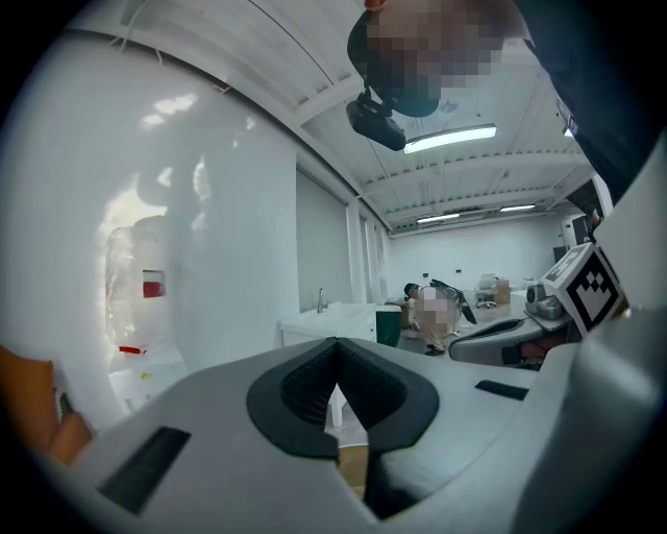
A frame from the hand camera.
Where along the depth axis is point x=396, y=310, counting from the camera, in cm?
Approx. 202.6 centimetres.
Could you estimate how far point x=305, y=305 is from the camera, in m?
Approx. 1.668 metres.
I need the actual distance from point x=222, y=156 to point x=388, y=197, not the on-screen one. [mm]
Approx. 3376 millimetres.
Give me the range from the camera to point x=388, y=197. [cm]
Approx. 339.6 centimetres.
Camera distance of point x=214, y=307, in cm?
Approx. 77.7 centimetres.
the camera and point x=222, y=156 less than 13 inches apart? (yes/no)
No.
